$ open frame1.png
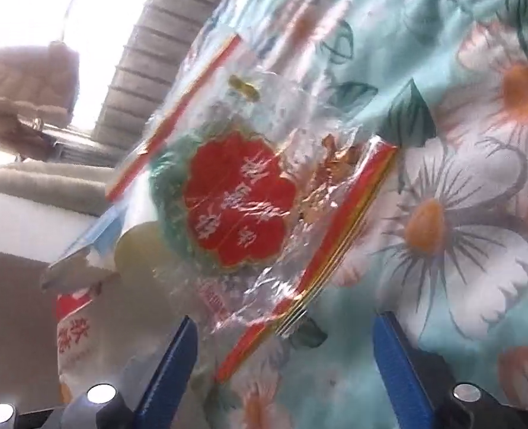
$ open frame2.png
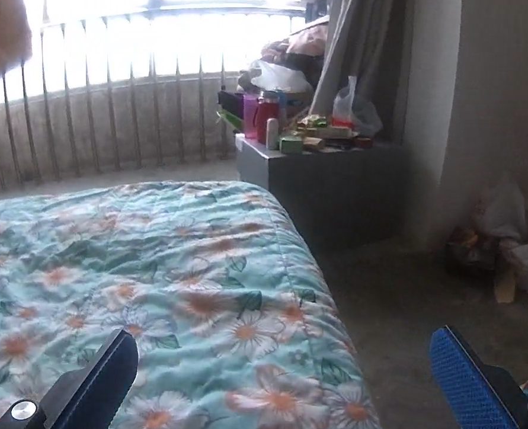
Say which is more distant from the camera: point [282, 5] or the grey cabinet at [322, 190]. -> Point [282, 5]
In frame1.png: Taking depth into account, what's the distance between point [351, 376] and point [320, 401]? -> ~2.3 centimeters
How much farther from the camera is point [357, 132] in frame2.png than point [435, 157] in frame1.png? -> 125.0 centimeters
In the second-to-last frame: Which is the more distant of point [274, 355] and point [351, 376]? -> Point [274, 355]
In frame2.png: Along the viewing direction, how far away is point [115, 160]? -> ~236.3 centimeters
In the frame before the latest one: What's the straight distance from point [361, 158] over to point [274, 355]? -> ~10.5 centimeters
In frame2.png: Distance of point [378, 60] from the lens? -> ~139.6 centimeters
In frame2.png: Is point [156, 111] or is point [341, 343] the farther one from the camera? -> Point [156, 111]
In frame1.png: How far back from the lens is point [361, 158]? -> ~14.5 centimeters
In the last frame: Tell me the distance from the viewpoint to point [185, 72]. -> ~223.7 centimeters
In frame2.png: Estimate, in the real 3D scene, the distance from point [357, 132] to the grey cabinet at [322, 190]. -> ~28.6 centimeters
